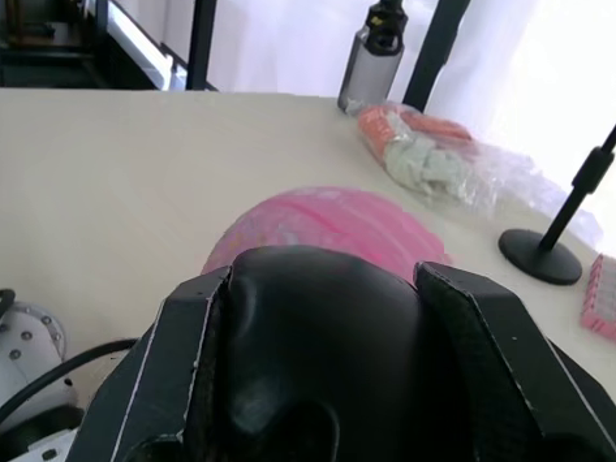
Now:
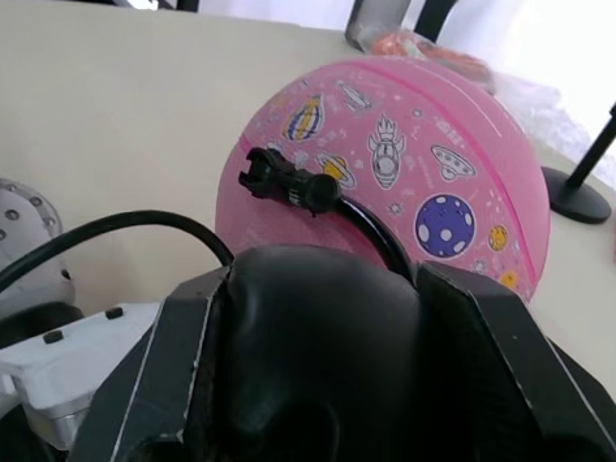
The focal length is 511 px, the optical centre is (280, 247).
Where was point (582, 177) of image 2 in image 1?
[554, 239]
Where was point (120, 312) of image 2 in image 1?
hidden
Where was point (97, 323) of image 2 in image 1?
hidden
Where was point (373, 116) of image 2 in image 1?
hidden
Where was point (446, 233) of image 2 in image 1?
hidden
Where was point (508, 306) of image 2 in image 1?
on the gripper
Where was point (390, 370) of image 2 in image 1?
on the gripper
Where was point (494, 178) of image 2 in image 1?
hidden
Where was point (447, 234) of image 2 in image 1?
hidden
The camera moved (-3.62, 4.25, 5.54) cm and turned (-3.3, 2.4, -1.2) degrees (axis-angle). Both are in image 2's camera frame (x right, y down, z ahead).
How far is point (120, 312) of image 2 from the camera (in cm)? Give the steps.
In image 1: hidden, so can't triangulate
Depth ≈ 17.8 cm
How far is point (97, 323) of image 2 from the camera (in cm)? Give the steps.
In image 1: hidden, so can't triangulate
Depth ≈ 17.2 cm
